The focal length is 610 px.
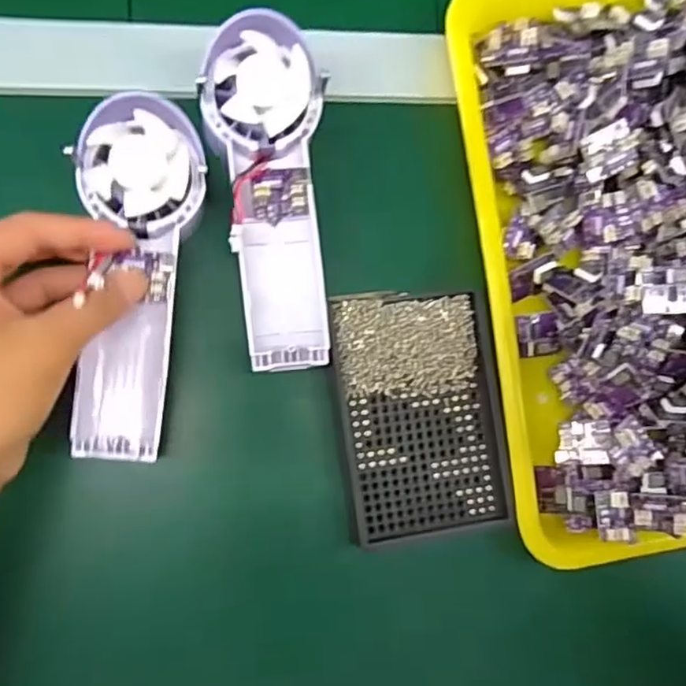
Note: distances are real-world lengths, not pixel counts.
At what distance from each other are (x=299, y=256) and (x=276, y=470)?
234 millimetres

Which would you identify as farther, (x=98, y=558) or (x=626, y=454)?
(x=98, y=558)

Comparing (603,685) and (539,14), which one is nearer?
(539,14)

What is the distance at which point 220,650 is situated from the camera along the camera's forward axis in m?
0.463

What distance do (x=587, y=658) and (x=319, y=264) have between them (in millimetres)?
383

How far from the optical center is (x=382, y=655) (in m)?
0.504

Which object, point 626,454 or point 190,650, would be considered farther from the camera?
point 190,650

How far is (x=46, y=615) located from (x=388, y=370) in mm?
273

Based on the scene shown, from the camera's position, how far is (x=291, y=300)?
13.08 inches

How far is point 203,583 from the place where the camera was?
46.6 centimetres

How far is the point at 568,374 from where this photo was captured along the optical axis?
1.213 ft

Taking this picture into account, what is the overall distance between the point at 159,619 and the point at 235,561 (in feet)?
0.240

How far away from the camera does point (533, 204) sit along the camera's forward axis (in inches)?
14.51

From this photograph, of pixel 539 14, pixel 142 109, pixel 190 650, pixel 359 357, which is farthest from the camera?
pixel 190 650

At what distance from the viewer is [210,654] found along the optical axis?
0.458m

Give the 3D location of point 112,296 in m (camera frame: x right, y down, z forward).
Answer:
(-0.108, -0.020, 0.280)

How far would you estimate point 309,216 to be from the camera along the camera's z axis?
33.1cm

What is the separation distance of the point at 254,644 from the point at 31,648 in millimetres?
175

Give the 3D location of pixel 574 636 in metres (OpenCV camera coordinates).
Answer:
(0.183, 0.236, 0.482)

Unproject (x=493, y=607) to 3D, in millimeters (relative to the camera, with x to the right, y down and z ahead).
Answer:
(125, 225, 508)

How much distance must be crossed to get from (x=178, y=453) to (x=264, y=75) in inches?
10.93

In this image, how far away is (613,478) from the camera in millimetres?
352

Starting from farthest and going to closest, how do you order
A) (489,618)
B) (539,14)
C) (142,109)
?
(489,618)
(539,14)
(142,109)
